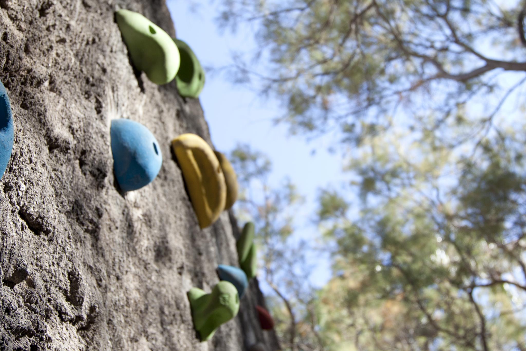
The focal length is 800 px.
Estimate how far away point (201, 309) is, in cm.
94.9
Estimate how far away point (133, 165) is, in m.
0.833
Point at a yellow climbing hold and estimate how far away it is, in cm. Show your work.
Pixel: (200, 176)
Edges: (187, 134), (214, 221)
Apparent span = sqrt((214 - 187)^2 + (221 - 134)^2) = 91 px
Physical span ≈ 12.0 cm
Depth = focal length * physical span / apparent span = 800 * 12.0 / 91 = 105.5 cm
